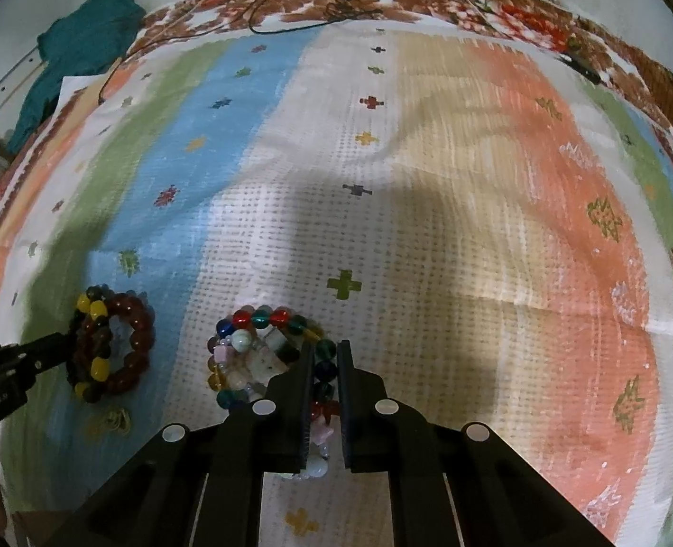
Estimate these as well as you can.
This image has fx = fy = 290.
What's the camera's distance to the spot at pixel (494, 404)? (in millimeters) Return JSON.
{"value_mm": 111}
Of the spot at pixel (348, 111) and the spot at pixel (323, 400), which has the smaller depth? Return JSON.
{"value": "spot at pixel (323, 400)"}
Estimate how far from the lens the spot at pixel (83, 240) is. (in millimeters) Return JSON.
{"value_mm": 177}
How far does the spot at pixel (348, 111) sit from the spot at pixel (335, 345)? (in millimeters) Return JSON.
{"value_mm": 176}
Given the spot at pixel (340, 176) and the spot at pixel (193, 336), return the one closer to the camera. Return JSON.
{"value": "spot at pixel (193, 336)"}
What is the true 3D distance from the spot at pixel (494, 404) to the spot at pixel (193, 336)? (in millimeters) Return JSON.
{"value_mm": 153}
Where along the depth axis is the spot at pixel (335, 345), counting from the camera? (in millimeters) Return JSON.
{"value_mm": 127}
How far are the spot at pixel (83, 240) and the spot at pixel (340, 176) from each other? (in millimeters) Return JSON.
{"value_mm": 218}
